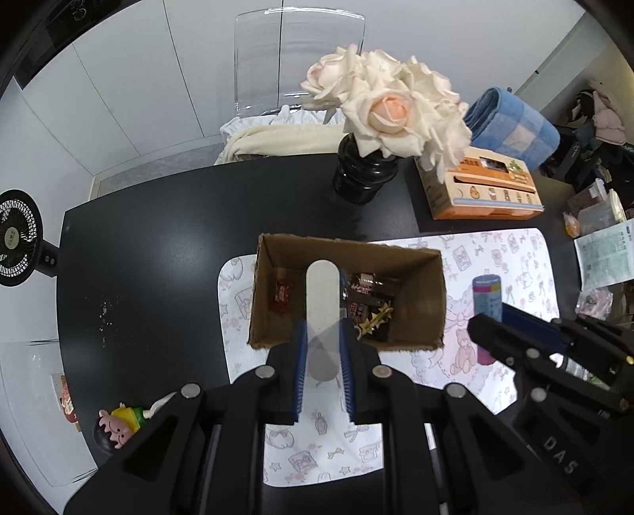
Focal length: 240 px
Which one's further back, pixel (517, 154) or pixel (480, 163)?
Pixel (517, 154).
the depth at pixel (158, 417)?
0.052 m.
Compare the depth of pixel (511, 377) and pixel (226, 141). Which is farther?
Pixel (226, 141).
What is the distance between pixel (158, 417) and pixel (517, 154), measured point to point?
1.079 m.
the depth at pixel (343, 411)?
0.319 m.
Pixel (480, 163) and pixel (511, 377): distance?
0.458 m.
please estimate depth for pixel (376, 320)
0.333 m.
